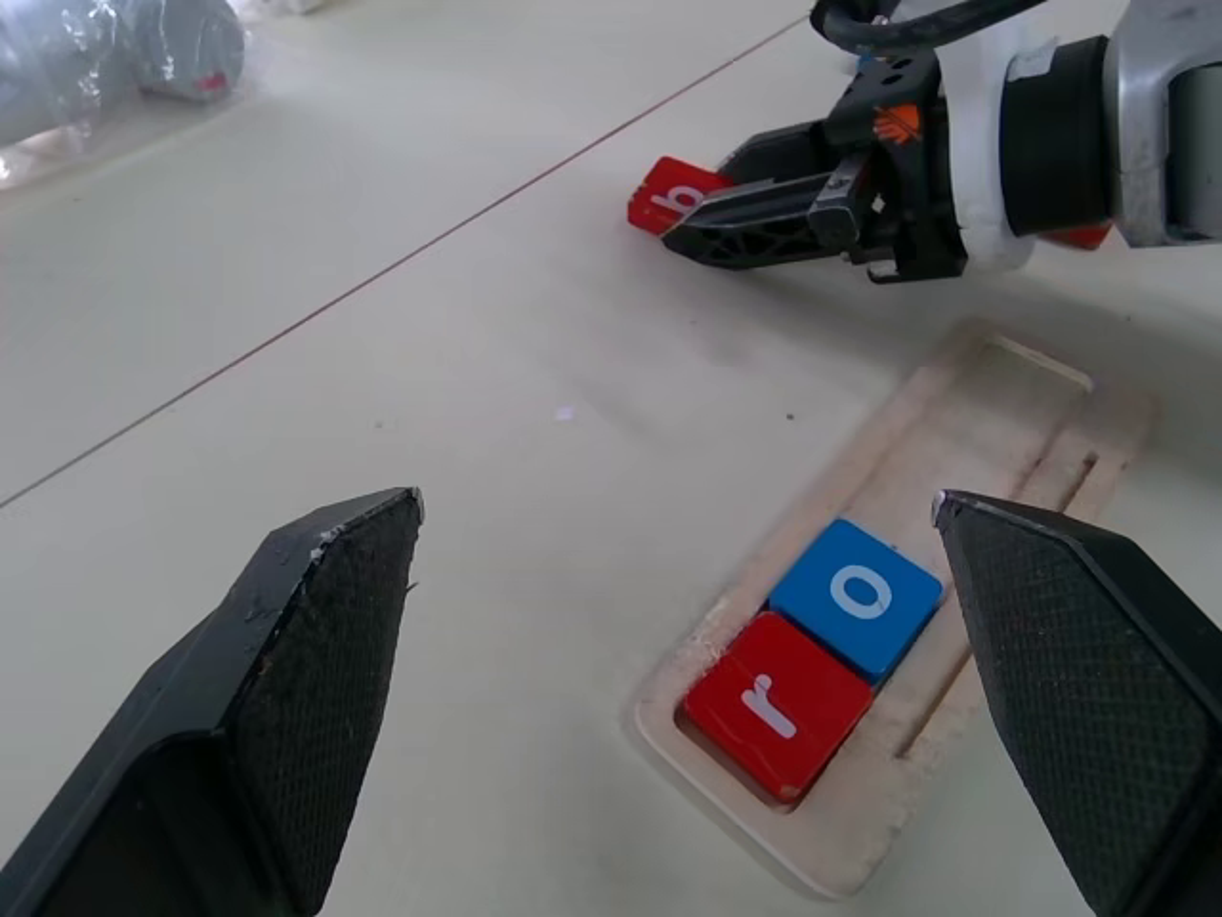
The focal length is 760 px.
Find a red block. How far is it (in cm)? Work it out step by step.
Position in the image: (778, 705)
Opposite edges: (723, 655), (833, 753)
Span in the image = √((833 - 723)² + (753 - 655)²) = 147 px
Real span ≈ 3.1 cm
Depth = focal length × real span / span in the image = 760 × 3.1 / 147 = 16.0 cm
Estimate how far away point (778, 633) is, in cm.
17.6
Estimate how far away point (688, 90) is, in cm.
33.8
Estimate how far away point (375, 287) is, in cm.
26.9
